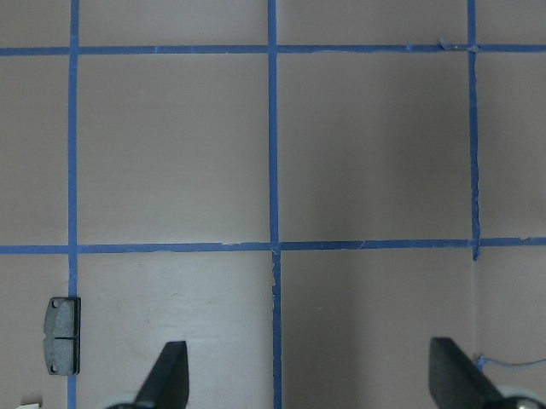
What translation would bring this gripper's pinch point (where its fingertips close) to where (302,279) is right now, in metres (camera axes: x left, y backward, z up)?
(-0.020, -0.313, -0.030)

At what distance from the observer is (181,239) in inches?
18.57

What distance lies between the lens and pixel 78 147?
473 mm

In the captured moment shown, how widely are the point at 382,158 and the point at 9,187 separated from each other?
0.448m

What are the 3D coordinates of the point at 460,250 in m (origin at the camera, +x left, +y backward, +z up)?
(-0.223, -0.478, -0.054)

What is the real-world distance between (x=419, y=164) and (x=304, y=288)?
205mm

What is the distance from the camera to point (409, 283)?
1.558 ft

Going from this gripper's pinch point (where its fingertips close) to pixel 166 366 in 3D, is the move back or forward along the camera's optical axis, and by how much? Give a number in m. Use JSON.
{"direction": "back", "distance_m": 0.035}

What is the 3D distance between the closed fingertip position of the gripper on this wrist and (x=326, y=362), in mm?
339

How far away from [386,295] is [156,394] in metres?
0.403

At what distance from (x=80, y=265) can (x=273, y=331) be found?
0.791ft

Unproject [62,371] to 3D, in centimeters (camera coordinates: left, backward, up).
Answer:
(24.6, -45.6, -19.2)

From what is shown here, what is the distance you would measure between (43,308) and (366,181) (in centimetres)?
41.1

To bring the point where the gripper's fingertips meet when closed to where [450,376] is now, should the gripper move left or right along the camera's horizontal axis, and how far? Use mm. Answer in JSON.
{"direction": "right", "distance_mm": 44}

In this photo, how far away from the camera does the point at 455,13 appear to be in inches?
19.13

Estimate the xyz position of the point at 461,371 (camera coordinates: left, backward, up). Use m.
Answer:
(-0.057, -0.120, -0.050)

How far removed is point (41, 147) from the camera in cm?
47.2

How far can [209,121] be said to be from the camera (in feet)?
1.565

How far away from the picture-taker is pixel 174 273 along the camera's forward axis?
47.0 centimetres

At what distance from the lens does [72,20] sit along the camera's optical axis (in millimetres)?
477

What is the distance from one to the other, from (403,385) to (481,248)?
0.189 metres

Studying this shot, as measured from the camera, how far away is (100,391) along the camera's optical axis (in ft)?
1.520
